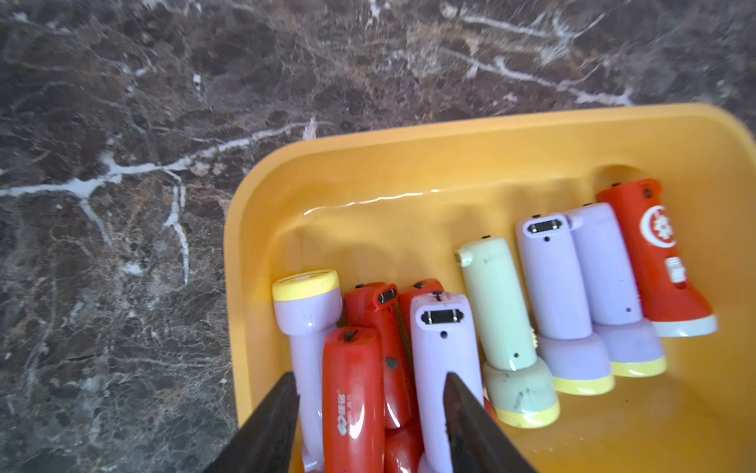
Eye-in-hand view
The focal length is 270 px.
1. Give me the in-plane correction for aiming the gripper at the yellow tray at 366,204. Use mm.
left: 3 mm, up: 12 mm
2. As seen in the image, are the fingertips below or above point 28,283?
below
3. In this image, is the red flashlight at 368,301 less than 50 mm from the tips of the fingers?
nope
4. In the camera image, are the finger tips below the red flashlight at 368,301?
yep
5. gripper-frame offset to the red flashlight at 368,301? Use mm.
left: 1 mm, down: 29 mm, forward: 77 mm
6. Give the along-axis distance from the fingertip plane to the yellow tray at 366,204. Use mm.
approx. 138 mm
